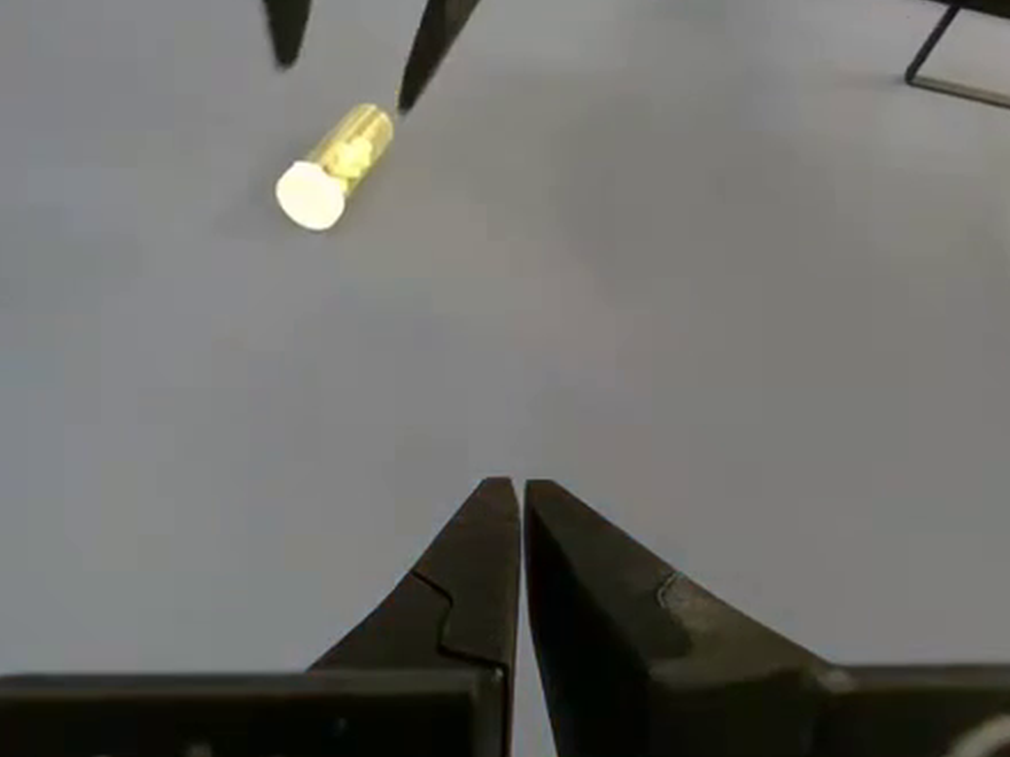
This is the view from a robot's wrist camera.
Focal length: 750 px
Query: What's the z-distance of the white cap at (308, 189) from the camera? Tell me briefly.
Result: Measured from the camera, the white cap at (308, 189) is 29.4 cm away.
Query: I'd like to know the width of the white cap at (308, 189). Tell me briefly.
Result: The width of the white cap at (308, 189) is 2.6 cm.
